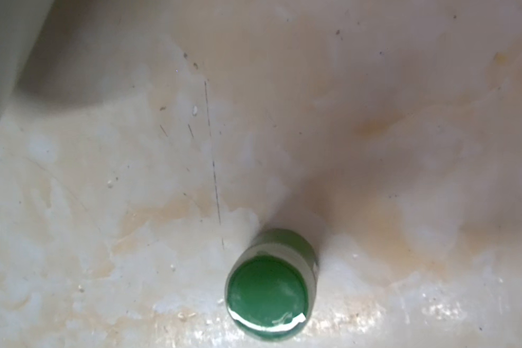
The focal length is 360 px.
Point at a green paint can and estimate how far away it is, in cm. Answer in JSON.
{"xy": [272, 278], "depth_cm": 12.6}
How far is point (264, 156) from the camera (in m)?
0.151
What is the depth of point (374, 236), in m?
0.150
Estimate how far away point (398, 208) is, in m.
0.145
